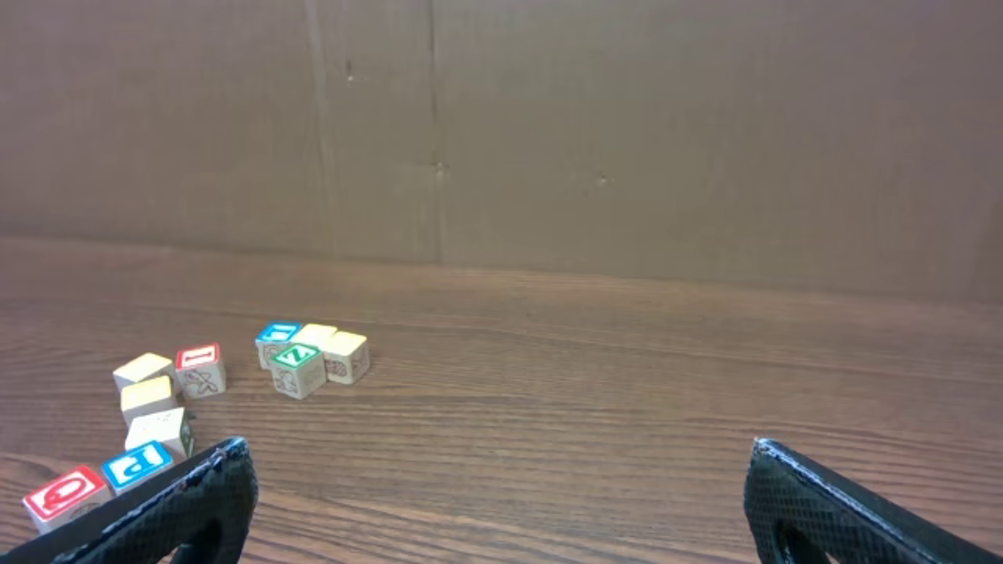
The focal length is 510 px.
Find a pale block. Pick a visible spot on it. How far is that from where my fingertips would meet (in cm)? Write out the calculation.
Where the fingertips would meet: pixel (496, 466), depth ≈ 9.5 cm
Pale block: pixel (298, 373), depth ≈ 39.7 cm
Ahead = object depth - fingertip depth = 39.7 - 9.5 = 30.2 cm
Right of the fingertips ≈ -15.5 cm
Down from the fingertips ≈ 3.9 cm
Straight-line distance = √(ahead² + right² + down²) = √(30.2² + (-15.5)² + 3.9²) = 34.2 cm
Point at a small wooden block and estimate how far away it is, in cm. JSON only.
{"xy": [79, 492], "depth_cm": 28.3}
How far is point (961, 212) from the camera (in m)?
0.517
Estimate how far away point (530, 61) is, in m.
0.534
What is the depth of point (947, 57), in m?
0.466
